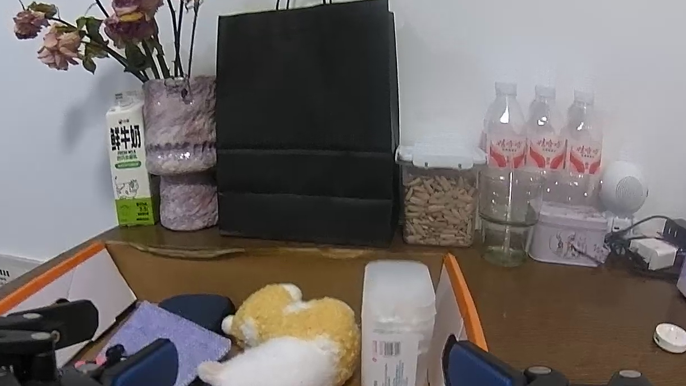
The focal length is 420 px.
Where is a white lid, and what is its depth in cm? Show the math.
Position in the image: (397, 293)
Edge pixels: (362, 291), (434, 291)
Size in the image = 434 - 362 = 72 px
Physical size ≈ 4.4 cm
Depth = focal length · physical size / size in the image = 420 · 4.4 / 72 = 25.7 cm
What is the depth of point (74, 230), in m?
0.894
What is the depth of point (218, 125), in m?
0.586
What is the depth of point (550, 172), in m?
0.524
